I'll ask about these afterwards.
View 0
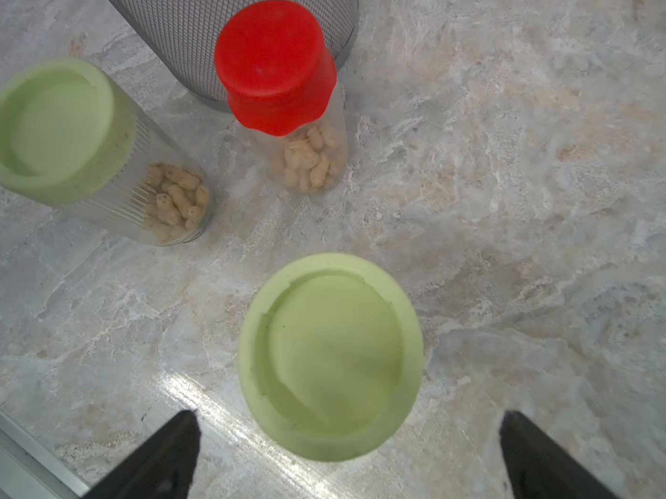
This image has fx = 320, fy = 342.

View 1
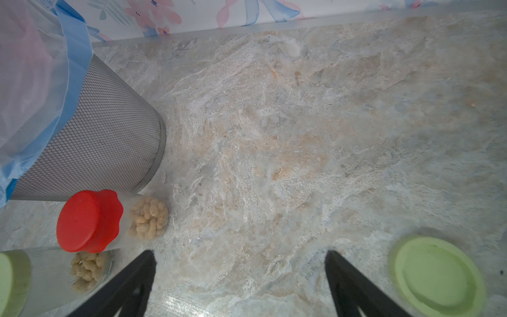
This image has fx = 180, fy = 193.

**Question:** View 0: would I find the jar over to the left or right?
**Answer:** left

